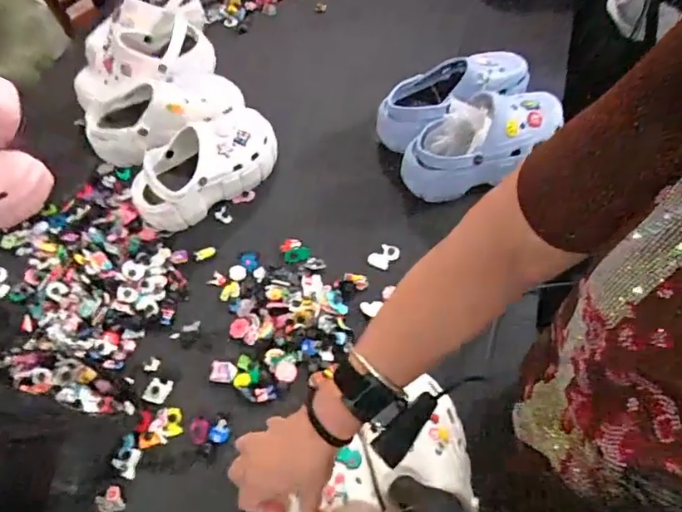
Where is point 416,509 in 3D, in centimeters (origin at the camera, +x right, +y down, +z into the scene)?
(7.1, 23.8, 48.8)

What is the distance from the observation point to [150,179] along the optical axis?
758 mm

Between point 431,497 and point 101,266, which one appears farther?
point 101,266

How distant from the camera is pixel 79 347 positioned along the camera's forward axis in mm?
697

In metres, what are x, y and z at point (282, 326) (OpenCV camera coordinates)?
(-0.078, 0.094, 0.694)

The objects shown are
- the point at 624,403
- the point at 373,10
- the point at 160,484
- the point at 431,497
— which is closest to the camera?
the point at 624,403

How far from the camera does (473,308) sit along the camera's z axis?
414 millimetres

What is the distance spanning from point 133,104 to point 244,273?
36.6 centimetres

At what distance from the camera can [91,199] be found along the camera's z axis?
0.85m

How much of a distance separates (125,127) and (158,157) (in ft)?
0.37

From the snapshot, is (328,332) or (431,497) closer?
(431,497)

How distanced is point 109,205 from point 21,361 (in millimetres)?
274

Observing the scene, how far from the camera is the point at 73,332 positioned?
704 millimetres

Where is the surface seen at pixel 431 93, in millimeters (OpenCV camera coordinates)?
(150, -271, 865)

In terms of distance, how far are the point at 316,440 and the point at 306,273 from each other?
33.1 cm

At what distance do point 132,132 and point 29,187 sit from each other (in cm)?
18.1

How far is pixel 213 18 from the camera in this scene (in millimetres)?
1092

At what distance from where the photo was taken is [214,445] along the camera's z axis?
0.64 metres

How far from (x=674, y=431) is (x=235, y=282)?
0.59 m

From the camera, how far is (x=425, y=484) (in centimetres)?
50.6

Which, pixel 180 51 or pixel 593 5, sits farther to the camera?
pixel 593 5

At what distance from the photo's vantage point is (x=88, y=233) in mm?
793

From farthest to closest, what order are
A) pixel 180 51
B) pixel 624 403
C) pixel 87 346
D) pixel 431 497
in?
pixel 180 51 → pixel 87 346 → pixel 431 497 → pixel 624 403
